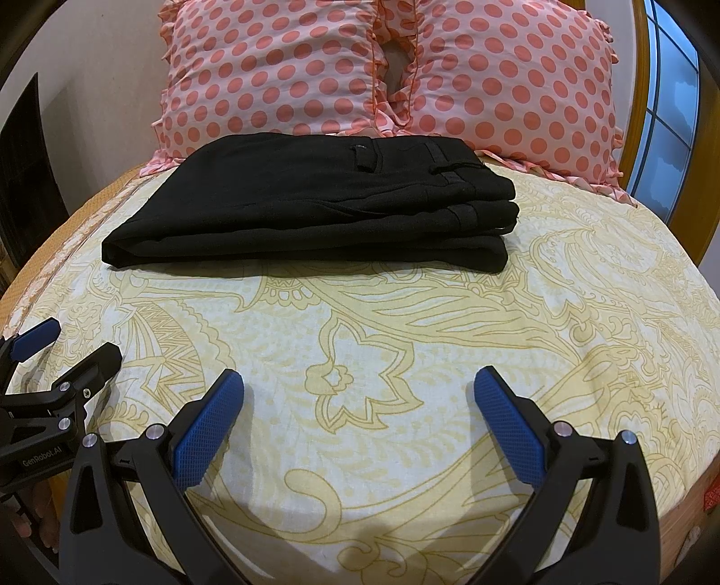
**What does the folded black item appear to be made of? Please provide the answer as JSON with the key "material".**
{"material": "fabric"}

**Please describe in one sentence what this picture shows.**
A folded black garment lies on a bed with a cream and yellow patterned cover, in front of polka-dot pillows, with gripper jaws bearing blue pads in the foreground.

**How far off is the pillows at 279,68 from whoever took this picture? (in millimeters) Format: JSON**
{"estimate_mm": 298}

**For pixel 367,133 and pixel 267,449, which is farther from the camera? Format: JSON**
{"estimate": "pixel 367,133"}

